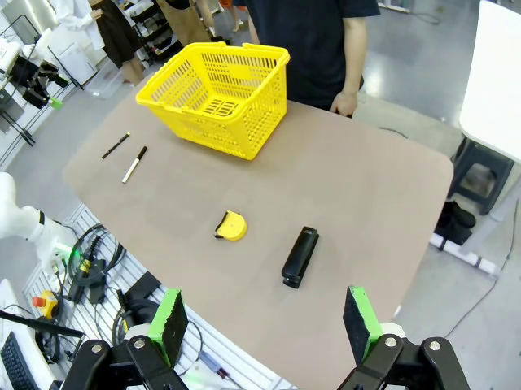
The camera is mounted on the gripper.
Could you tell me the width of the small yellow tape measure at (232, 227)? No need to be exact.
I'd estimate 6 cm.
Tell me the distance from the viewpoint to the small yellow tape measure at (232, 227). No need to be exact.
62 cm from the camera.
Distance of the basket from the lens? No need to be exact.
89 cm, roughly.
